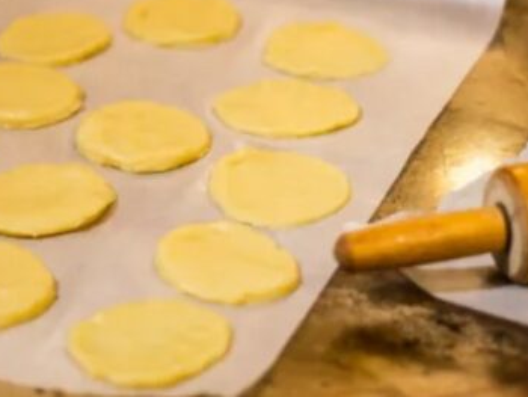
<question>Quick one: depth of the pale yellow dough circle at (x=150, y=343)?</question>
<answer>901 mm</answer>
<question>What's the end-to-end length of the pale yellow dough circle at (x=150, y=343)?</question>
<answer>76 mm</answer>
<question>Please, the length of the rolling pin handle at (x=423, y=240)?</question>
<answer>80 mm</answer>
<question>From this vantage point, how far off is the rolling pin handle at (x=423, y=240)?</question>
<answer>898 mm</answer>
